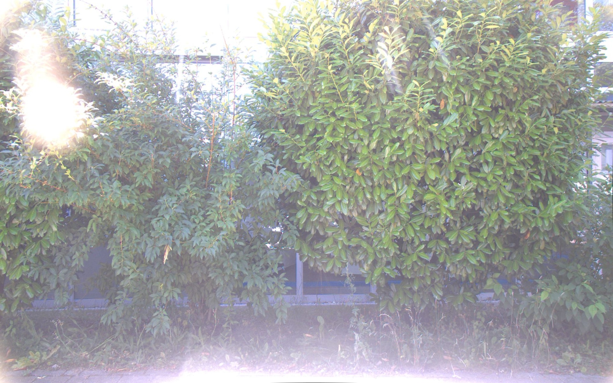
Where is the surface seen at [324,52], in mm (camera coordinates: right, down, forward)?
(102, -1025, 4092)

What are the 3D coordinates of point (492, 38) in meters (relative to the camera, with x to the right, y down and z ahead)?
(1.48, -1.17, 4.22)

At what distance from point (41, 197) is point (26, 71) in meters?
1.17

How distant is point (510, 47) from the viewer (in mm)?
4021

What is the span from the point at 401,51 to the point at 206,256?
211cm

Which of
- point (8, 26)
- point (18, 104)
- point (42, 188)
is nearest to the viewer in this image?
point (42, 188)

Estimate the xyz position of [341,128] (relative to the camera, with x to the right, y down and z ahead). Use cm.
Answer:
(24, -46, 413)

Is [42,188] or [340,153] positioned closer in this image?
[42,188]

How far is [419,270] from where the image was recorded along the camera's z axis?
4.54m

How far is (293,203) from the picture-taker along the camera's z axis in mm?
4800

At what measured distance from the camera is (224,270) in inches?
159

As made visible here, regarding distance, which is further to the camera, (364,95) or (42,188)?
(364,95)

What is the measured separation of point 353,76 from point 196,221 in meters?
1.65

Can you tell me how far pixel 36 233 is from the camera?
4.29 metres

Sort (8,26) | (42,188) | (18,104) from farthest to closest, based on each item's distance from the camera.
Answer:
1. (8,26)
2. (18,104)
3. (42,188)

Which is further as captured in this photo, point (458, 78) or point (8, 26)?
point (8, 26)

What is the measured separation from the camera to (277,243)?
4741mm

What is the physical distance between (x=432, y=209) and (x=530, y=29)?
1.76m

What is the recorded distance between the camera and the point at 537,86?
166 inches

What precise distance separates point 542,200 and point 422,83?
153cm

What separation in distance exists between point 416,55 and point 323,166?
1.15 meters

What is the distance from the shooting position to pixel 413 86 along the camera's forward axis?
417 centimetres

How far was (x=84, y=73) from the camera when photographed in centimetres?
463
